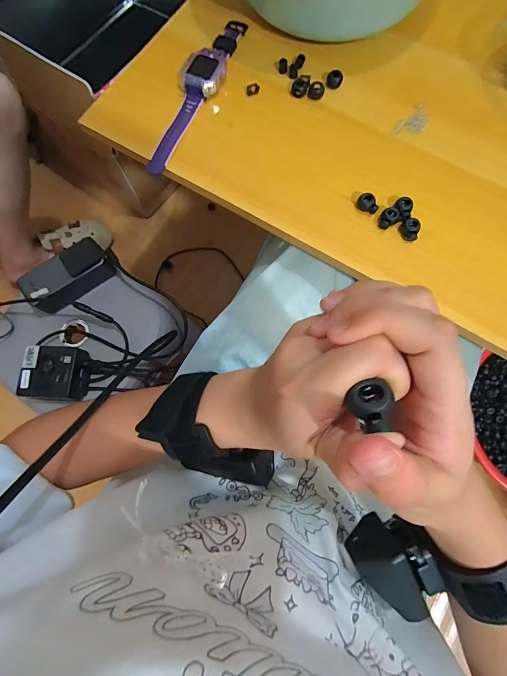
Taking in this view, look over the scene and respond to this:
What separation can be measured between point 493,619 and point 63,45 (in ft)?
3.841

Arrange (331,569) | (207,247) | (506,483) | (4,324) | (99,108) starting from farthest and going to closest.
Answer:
(207,247)
(506,483)
(4,324)
(99,108)
(331,569)

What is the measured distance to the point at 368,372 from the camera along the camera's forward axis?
0.127 meters

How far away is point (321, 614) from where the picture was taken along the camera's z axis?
18.1 centimetres

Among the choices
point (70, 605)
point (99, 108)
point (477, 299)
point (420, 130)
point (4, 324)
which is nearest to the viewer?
point (70, 605)

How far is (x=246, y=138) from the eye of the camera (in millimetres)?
383

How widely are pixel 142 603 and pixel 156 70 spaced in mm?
554

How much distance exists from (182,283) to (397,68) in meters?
0.623

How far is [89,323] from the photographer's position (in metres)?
0.552

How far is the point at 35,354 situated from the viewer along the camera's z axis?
1.585ft

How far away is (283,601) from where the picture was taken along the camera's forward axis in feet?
0.580

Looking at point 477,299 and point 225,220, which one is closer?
point 477,299

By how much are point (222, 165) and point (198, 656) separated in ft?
1.296

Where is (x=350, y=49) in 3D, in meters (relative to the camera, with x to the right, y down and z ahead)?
(0.118, -0.352, 0.410)

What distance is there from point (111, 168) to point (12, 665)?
2.890ft

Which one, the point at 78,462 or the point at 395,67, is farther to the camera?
the point at 395,67

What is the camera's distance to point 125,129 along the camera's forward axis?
43.2 centimetres

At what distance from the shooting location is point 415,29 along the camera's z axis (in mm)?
403

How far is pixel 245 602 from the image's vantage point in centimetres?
16.7

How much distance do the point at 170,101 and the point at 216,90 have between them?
95 mm

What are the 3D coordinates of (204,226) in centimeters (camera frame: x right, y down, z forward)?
(-13.1, -30.2, 90.8)

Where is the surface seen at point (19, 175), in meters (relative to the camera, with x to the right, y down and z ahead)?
(-0.439, -0.303, 0.630)

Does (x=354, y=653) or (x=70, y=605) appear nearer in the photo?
(x=70, y=605)
